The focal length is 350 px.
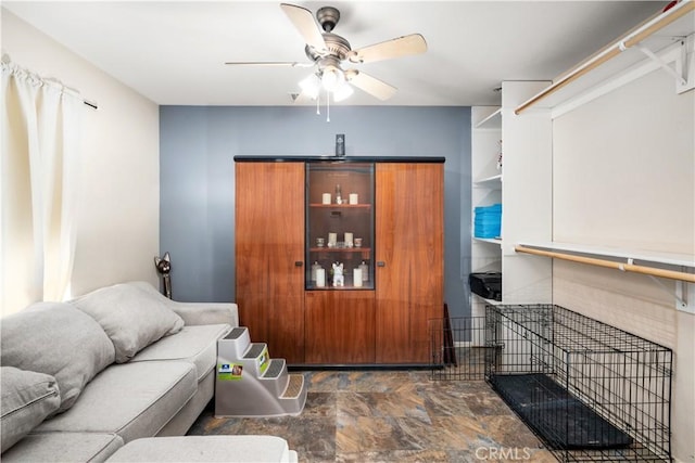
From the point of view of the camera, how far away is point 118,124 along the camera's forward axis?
2.90 meters

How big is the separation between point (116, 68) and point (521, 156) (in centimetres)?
326

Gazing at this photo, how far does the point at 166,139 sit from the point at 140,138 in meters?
0.34

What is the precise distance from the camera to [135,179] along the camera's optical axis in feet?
10.3

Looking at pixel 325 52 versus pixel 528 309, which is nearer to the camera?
pixel 325 52

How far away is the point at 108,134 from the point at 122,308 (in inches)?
57.4

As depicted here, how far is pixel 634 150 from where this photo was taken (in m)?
2.02

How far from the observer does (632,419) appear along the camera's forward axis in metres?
2.02

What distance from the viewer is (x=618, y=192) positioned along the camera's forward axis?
213cm

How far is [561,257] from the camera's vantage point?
7.09 ft

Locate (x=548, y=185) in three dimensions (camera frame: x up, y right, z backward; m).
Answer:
(0.37, 1.65, -2.85)

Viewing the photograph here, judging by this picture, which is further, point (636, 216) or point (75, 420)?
point (636, 216)

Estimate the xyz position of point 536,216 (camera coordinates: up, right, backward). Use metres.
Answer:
(0.13, 1.56, -2.87)

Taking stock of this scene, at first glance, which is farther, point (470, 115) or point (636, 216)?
point (470, 115)

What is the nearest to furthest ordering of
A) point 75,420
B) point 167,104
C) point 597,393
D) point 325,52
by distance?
point 75,420 < point 325,52 < point 597,393 < point 167,104

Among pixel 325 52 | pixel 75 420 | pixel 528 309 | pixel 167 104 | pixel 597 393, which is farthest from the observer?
pixel 167 104

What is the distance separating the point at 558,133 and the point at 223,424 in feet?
10.6

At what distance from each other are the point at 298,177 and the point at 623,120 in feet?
7.57

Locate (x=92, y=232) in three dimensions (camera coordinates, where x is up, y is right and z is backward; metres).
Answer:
(-0.01, -1.91, -2.61)

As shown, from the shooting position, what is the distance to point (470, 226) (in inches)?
141

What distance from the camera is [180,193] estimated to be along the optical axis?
140 inches

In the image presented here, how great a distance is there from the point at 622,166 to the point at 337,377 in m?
2.52

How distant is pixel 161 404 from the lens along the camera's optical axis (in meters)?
1.67
